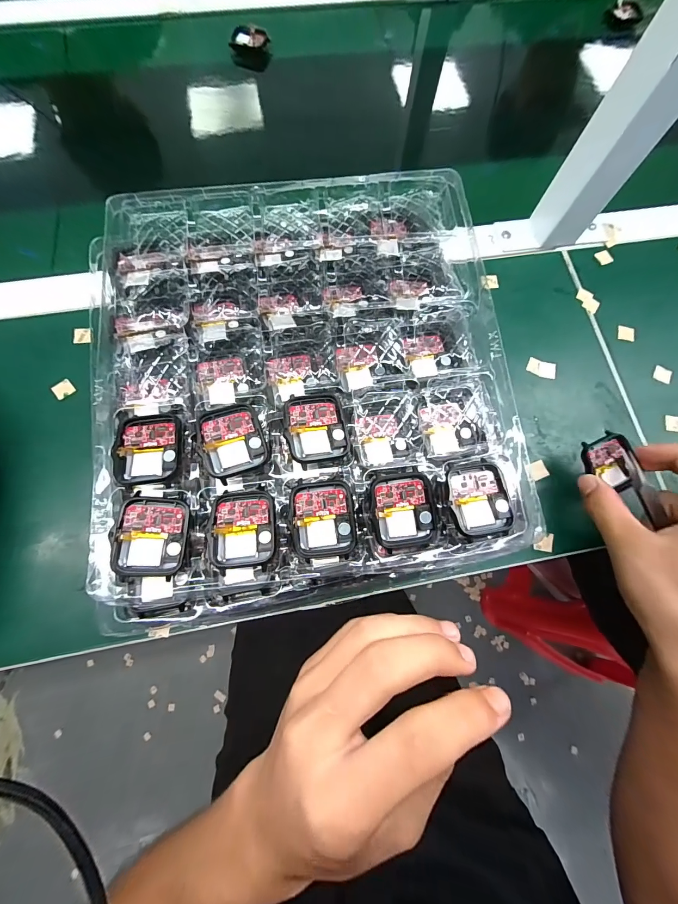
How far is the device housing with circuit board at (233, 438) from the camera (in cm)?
20.8
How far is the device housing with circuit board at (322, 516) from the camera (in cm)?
19.8
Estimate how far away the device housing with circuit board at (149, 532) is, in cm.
19.3
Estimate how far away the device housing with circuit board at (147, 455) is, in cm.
20.7
